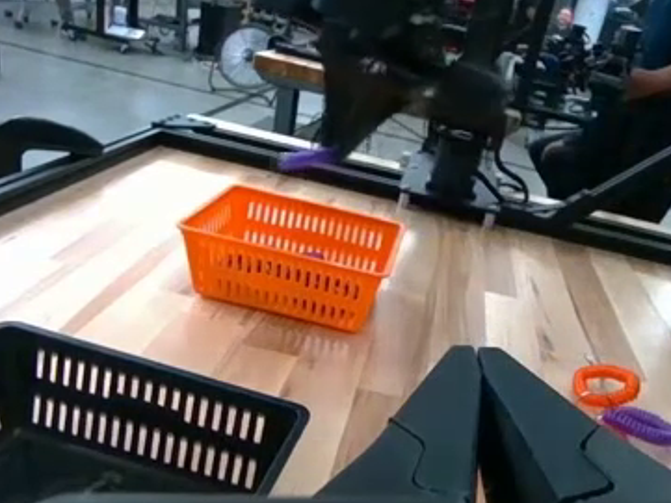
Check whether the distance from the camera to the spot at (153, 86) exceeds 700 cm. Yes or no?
no

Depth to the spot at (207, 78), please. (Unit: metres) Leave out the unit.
4.392

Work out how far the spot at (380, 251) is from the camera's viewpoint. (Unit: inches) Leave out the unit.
20.6

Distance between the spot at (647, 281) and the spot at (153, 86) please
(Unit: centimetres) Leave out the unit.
400.4

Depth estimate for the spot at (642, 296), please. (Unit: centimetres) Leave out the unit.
60.9

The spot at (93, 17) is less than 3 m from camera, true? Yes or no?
no

